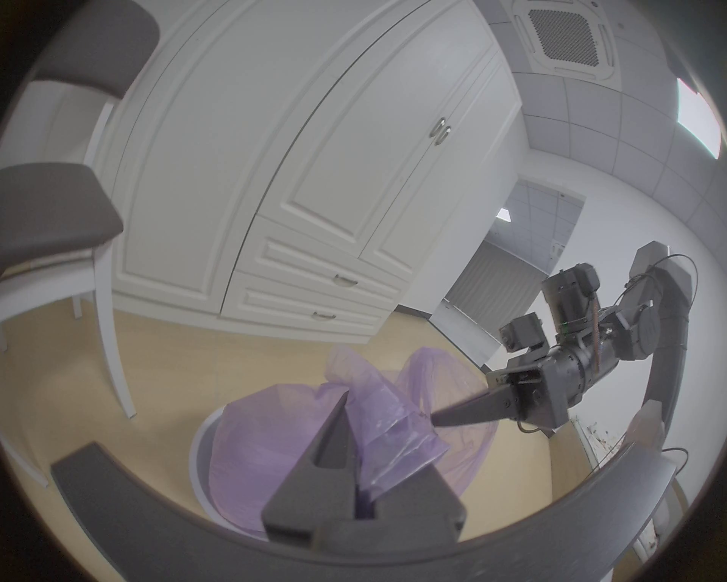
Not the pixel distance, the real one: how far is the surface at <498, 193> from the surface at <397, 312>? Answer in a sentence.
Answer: The actual distance between the surface at <498, 193> and the surface at <397, 312> is close to 1.95 m.
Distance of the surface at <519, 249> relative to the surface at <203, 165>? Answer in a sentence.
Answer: The straight-line distance between the surface at <203, 165> and the surface at <519, 249> is 6.74 m.
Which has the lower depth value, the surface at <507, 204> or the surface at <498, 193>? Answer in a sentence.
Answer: Measured from the camera, the closer of the surface at <507, 204> and the surface at <498, 193> is the surface at <498, 193>.
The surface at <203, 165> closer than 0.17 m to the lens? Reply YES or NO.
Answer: NO
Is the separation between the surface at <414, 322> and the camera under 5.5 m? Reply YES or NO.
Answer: YES
